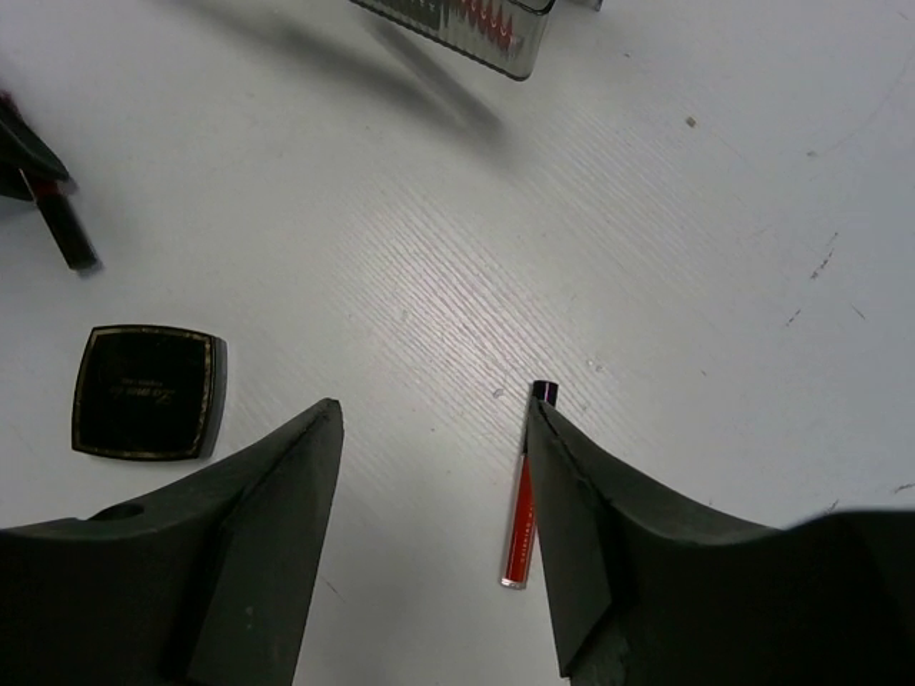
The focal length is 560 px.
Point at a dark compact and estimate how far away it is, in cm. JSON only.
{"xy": [150, 385], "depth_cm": 27.2}
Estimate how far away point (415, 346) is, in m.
0.299
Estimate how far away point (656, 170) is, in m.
0.321
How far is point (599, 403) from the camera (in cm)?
29.8
